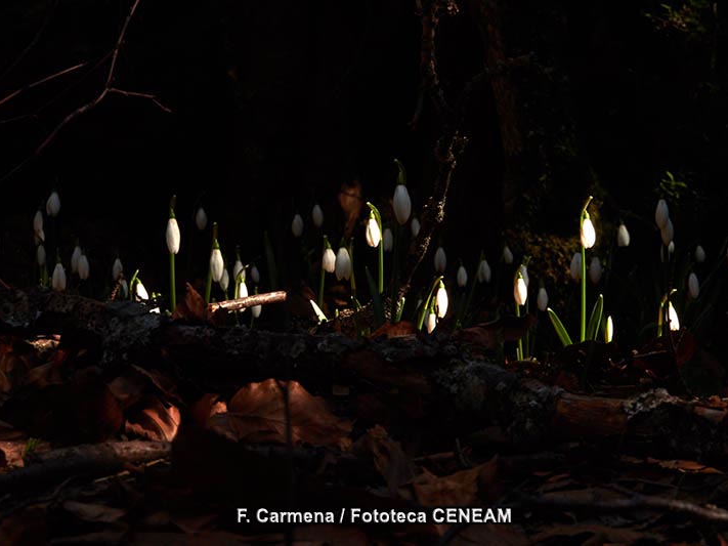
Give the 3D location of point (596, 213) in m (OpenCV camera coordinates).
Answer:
(1.25, -0.32, 4.46)

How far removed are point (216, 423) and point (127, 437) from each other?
18cm

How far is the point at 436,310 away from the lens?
3746mm

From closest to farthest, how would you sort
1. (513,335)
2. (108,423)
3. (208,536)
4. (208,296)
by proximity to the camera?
(208,536) < (108,423) < (513,335) < (208,296)

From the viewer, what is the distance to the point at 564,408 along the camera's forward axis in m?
1.63

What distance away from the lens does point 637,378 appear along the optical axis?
8.28ft

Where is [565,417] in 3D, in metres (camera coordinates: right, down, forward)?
(0.39, 0.28, 1.62)

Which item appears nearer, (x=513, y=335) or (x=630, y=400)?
(x=630, y=400)

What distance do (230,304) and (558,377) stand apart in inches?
40.6

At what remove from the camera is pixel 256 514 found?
47.1 inches

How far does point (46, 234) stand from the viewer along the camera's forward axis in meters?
5.92

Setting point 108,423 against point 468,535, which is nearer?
point 468,535

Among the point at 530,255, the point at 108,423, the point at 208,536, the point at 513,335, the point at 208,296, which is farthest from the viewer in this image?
the point at 530,255

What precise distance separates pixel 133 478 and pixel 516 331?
1200 millimetres

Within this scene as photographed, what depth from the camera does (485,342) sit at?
2.34m

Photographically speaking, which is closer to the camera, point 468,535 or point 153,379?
point 468,535

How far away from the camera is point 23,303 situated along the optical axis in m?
2.34

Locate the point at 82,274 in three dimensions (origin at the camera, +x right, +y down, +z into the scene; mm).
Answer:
(-1504, 6, 4471)

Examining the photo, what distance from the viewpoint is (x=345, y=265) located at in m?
4.03

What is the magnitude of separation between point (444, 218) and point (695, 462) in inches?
140

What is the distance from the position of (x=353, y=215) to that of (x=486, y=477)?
4.72 m

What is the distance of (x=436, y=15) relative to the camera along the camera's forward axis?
285 cm

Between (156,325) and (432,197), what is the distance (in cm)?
128
